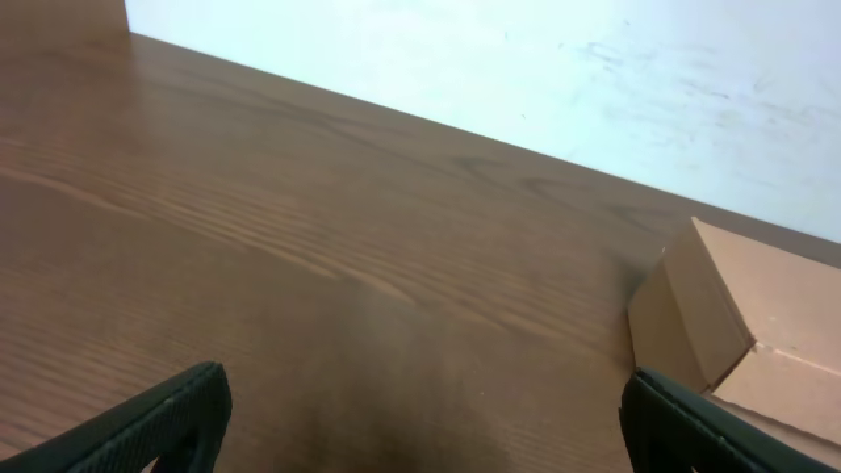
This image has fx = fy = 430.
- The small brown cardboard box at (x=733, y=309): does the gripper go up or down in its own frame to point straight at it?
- Down.
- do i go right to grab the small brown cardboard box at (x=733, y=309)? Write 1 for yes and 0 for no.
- 1
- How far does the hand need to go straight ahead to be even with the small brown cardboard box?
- Approximately 124 mm.
